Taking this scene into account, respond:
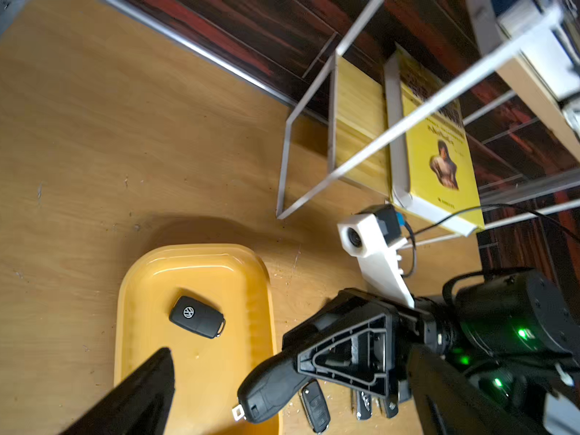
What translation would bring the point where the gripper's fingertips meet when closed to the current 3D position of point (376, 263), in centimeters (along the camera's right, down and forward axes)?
(7.6, -1.3, 12.0)

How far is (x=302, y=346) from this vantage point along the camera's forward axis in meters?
0.185

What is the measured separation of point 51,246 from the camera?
27.7cm

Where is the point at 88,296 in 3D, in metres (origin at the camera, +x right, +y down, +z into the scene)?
(-0.235, 0.086, 0.281)

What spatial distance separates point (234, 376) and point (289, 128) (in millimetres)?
426

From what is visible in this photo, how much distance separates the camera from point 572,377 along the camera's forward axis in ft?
0.560

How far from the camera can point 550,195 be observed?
69.0 cm

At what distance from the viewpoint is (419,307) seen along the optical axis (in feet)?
0.709

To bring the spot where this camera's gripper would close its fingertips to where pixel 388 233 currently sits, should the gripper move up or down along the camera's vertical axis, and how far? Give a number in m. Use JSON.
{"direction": "up", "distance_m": 0.037}

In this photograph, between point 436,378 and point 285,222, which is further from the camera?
point 285,222

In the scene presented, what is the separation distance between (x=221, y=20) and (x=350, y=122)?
0.958 feet

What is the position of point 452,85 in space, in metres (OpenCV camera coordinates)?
(0.121, -0.093, 0.184)

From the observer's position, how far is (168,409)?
0.090 m

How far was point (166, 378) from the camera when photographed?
90 millimetres

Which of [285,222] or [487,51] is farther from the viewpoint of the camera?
[285,222]

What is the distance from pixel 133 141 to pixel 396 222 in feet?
1.202

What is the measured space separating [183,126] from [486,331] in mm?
449

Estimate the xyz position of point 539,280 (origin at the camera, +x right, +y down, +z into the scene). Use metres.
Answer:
(0.192, 0.046, 0.188)

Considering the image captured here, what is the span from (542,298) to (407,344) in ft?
0.333

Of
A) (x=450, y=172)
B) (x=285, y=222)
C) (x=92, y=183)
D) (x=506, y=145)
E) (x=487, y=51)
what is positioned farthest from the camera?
(x=506, y=145)

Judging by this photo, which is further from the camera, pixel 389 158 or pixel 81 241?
pixel 389 158

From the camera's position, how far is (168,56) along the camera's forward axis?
0.423m

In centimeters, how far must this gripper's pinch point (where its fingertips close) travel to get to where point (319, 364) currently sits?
10.6

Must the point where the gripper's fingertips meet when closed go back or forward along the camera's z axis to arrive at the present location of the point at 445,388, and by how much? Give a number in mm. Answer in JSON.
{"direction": "back", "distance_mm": 29}

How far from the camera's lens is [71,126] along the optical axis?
0.322 m

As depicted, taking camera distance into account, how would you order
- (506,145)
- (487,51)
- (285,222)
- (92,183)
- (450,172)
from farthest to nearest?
1. (506,145)
2. (285,222)
3. (450,172)
4. (92,183)
5. (487,51)

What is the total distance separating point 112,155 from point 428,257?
0.707 meters
